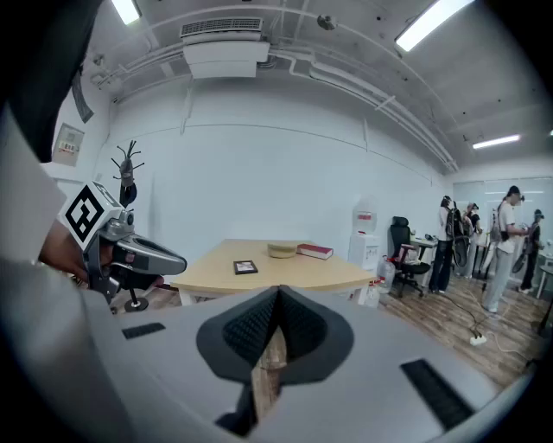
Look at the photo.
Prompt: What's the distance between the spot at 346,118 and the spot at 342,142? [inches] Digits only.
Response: 20.0

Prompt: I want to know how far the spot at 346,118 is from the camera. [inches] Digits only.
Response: 62.5

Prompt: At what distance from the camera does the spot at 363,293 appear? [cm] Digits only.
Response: 60.8

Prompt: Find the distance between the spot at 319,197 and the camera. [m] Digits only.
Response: 1.591

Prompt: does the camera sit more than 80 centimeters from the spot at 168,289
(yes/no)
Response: yes

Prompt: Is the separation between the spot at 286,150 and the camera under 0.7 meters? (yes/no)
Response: no

